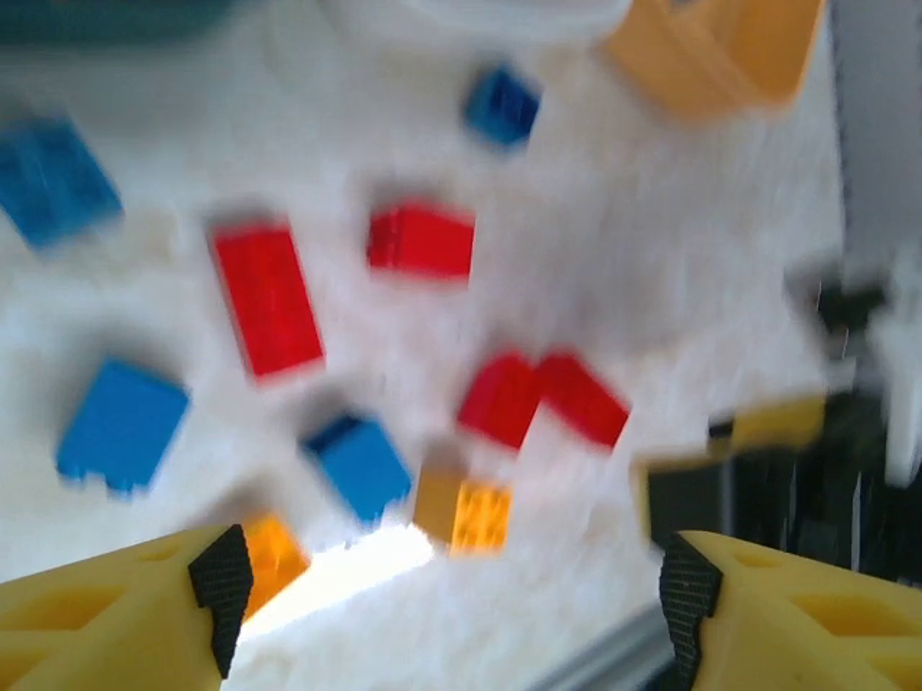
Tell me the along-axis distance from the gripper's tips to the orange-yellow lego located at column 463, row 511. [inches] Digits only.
5.3

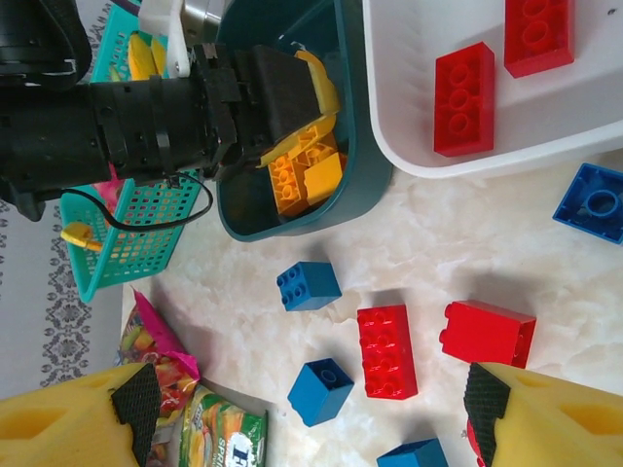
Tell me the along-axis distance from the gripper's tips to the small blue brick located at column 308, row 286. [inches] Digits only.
7.4

